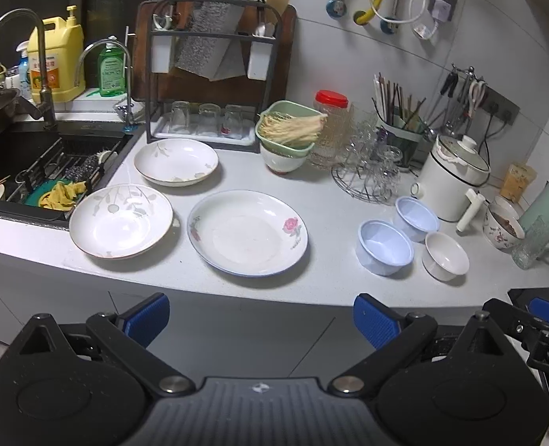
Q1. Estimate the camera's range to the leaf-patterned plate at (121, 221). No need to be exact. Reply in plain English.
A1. Looking through the camera, the leaf-patterned plate at (121, 221) is about 49 cm away.

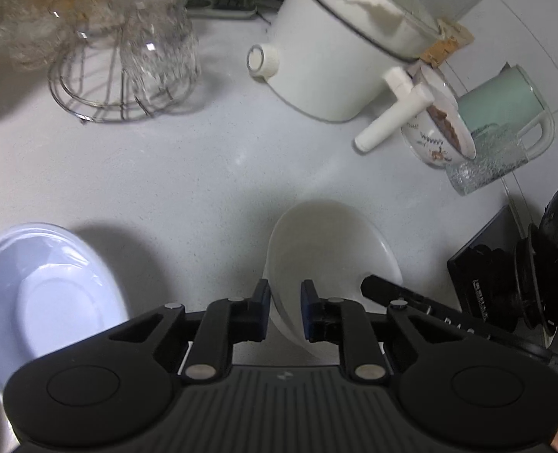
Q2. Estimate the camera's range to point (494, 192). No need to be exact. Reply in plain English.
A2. Looking through the camera, point (494, 192) is about 58 cm away.

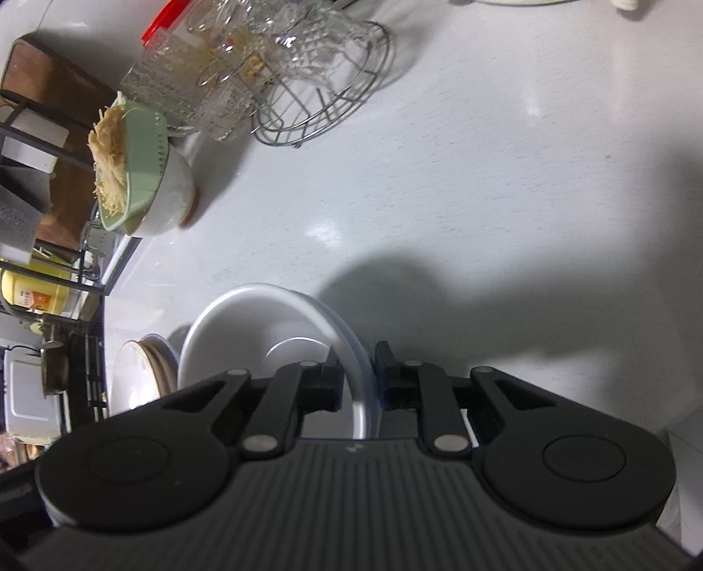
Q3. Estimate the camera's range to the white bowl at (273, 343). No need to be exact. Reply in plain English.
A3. Looking through the camera, the white bowl at (273, 343) is about 18 cm away.

